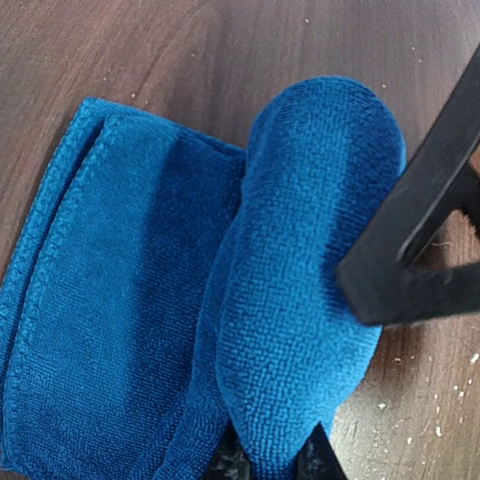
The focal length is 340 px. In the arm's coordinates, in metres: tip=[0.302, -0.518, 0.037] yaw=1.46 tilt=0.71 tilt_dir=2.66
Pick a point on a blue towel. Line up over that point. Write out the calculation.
Blue towel: at (172, 307)
Spot straight below the gripper: (252, 404)
Offset right in the picture ≈ -0.030 m
Offset up in the picture ≈ 0.037 m
Picture right, in the arm's axes = (cos(yaw), sin(yaw)) = (cos(1.46), sin(1.46)) = (0.111, 0.994)
Picture up, in the arm's axes = (-sin(yaw), cos(yaw)) = (-0.994, 0.111)
Move = offset right · picture right + offset up · picture up = -0.030 · (0.111, 0.994) + 0.037 · (-0.994, 0.111) = (-0.040, -0.026) m
Goal = tip + move = (0.302, -0.518) + (-0.040, -0.026) = (0.262, -0.544) m
Distance to move = √((-0.040)² + (-0.026)²) = 0.048 m
Lined up to begin with (within 0.02 m)? 0.048 ≥ 0.02, so no
